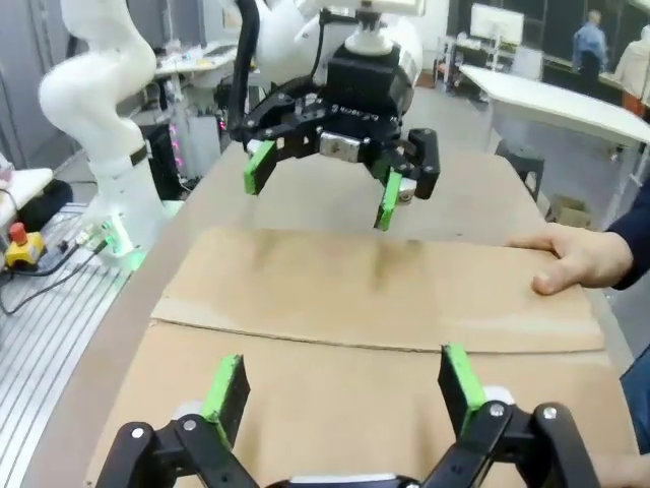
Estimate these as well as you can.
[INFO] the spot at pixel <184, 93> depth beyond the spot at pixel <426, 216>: 151.6 cm
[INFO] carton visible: yes
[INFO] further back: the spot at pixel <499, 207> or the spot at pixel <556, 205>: the spot at pixel <556, 205>
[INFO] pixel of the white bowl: no white bowl visible
